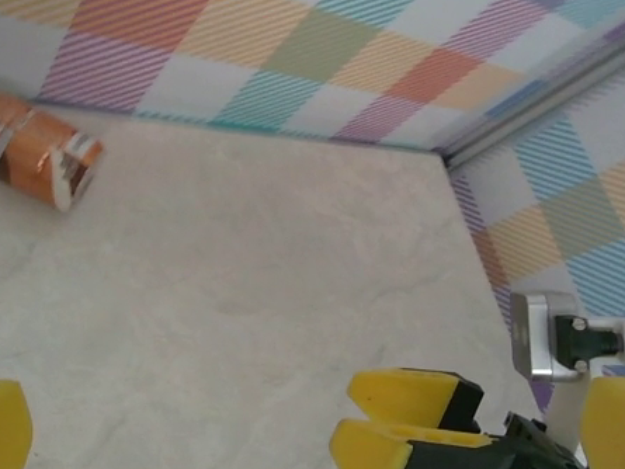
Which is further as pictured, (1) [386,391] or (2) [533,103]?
(2) [533,103]

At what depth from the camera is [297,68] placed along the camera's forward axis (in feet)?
1.738

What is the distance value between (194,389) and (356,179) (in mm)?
332

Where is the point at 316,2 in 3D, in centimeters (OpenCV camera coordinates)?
(0.3, -19.3, 44.7)

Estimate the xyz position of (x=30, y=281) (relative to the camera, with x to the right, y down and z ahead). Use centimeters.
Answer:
(-20.1, 3.3, 38.9)

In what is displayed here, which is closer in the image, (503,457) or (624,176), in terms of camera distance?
(503,457)

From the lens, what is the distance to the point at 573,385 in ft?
0.853

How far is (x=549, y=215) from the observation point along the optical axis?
0.767m

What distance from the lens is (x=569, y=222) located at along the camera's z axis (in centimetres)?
74.8

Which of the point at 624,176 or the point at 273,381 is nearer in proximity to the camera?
the point at 273,381

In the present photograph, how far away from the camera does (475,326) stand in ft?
2.289

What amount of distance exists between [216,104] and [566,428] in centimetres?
42.1

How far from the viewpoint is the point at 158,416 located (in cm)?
41.0

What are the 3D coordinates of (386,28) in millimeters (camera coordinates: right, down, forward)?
(70, -195, 513)

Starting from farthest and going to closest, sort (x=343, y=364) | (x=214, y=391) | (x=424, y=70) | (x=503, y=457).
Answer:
1. (x=424, y=70)
2. (x=343, y=364)
3. (x=214, y=391)
4. (x=503, y=457)

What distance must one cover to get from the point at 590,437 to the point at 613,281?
0.699m

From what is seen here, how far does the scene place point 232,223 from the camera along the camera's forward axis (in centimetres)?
52.3

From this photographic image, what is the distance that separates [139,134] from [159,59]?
0.075m

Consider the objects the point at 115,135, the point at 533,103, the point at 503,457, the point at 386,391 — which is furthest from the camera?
the point at 533,103

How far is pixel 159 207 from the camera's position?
0.480 m

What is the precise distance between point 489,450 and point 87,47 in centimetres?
39.1

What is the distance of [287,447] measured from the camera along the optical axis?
0.468 metres

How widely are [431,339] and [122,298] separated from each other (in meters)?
0.358
